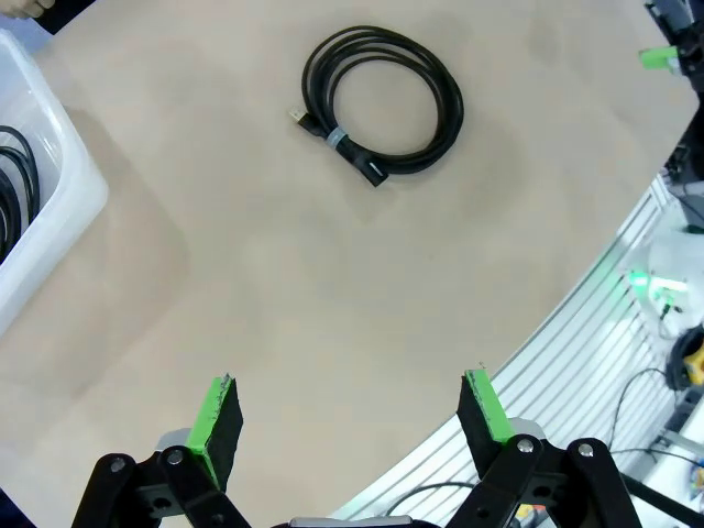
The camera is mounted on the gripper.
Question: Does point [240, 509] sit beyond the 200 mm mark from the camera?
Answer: Yes.

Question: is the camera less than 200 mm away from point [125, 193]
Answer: No.

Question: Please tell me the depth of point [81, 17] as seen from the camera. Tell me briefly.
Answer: In this image, the depth of point [81, 17] is roughly 301 mm.

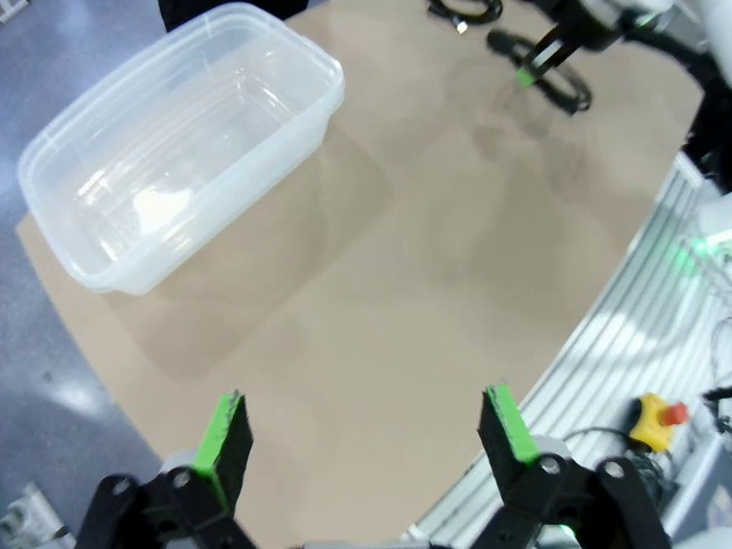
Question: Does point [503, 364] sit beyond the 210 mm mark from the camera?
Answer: Yes.

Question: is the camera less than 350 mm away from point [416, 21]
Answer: No.

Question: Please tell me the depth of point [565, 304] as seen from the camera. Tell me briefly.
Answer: In this image, the depth of point [565, 304] is roughly 474 mm.

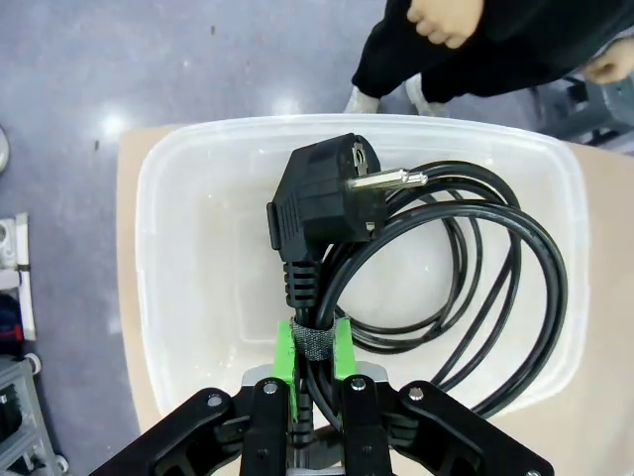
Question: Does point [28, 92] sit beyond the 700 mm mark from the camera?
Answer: Yes.

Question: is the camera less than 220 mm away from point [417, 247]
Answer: No.

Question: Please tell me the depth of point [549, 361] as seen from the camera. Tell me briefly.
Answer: In this image, the depth of point [549, 361] is roughly 249 mm.

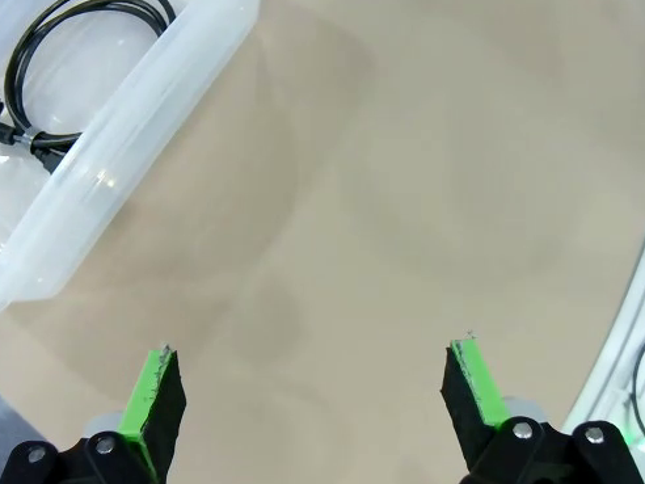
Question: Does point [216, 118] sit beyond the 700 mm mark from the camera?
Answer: No.

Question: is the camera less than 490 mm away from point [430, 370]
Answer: Yes.

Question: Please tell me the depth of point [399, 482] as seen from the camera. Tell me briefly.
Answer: In this image, the depth of point [399, 482] is roughly 307 mm.

